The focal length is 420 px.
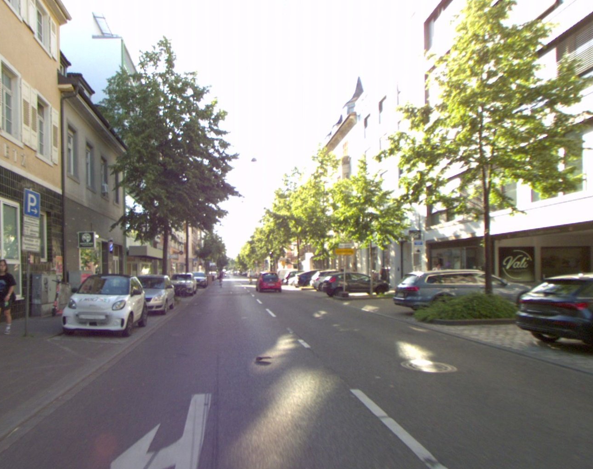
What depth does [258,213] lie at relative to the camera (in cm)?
5955

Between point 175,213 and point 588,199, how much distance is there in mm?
15936

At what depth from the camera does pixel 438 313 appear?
1322cm

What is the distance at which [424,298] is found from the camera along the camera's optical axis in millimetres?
14386

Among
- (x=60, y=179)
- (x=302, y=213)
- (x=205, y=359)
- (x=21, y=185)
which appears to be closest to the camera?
(x=205, y=359)

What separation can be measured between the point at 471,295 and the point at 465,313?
5.65 ft

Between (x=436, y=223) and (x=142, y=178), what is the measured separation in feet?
60.4

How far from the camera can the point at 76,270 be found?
1640 centimetres

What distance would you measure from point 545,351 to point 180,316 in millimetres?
11563

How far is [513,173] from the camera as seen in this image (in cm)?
1352

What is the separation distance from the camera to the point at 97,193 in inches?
780

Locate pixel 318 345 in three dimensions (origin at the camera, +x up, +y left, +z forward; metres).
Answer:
(-2.46, -0.40, 9.23)

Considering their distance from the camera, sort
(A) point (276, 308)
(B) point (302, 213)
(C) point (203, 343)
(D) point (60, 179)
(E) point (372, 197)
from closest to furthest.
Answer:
(C) point (203, 343) < (D) point (60, 179) < (A) point (276, 308) < (E) point (372, 197) < (B) point (302, 213)

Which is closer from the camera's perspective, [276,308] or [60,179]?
[60,179]

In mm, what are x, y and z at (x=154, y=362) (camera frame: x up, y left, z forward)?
(-2454, 2788, 7552)

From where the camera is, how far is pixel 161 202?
18.2 m

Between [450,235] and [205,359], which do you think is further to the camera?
[450,235]

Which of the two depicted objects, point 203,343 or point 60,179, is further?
point 60,179

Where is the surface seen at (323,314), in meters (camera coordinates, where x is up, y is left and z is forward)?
(-3.06, -0.85, 15.96)

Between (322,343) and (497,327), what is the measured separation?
211 inches

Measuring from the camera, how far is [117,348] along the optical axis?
870cm

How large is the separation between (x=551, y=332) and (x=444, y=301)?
5320mm

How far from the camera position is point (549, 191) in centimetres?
1361
